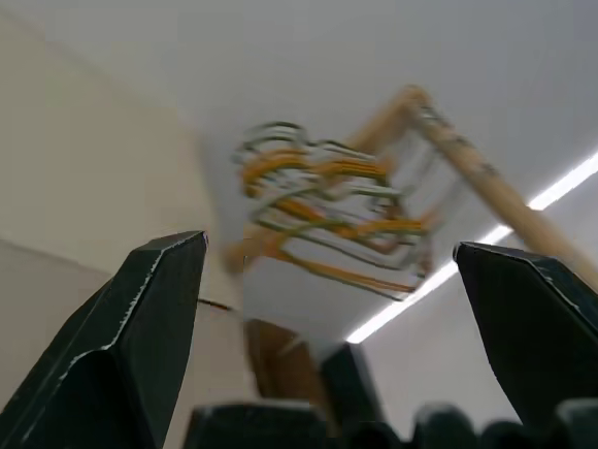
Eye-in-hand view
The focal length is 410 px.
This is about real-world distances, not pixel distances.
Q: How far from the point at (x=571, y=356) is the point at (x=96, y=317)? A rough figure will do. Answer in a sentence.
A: It comes to 8cm.
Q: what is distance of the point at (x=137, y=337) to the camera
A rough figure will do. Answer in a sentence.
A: That's 6cm.
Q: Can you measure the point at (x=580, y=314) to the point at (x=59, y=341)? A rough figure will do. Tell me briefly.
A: Looks like 8cm.
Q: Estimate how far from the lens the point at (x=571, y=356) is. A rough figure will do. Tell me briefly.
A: Estimated at 6cm.
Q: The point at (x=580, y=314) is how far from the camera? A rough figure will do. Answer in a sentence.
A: It's roughly 7cm from the lens.
